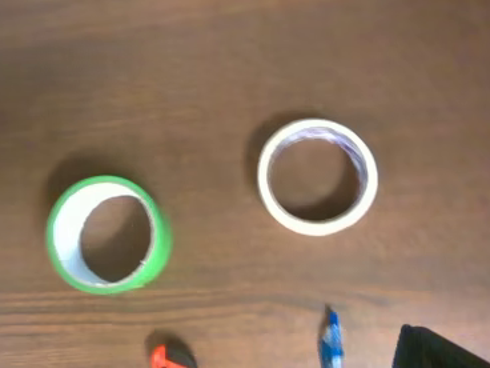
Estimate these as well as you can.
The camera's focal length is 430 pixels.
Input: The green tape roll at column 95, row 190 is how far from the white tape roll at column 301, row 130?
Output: 175 mm
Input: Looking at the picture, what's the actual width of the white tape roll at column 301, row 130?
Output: 93 mm
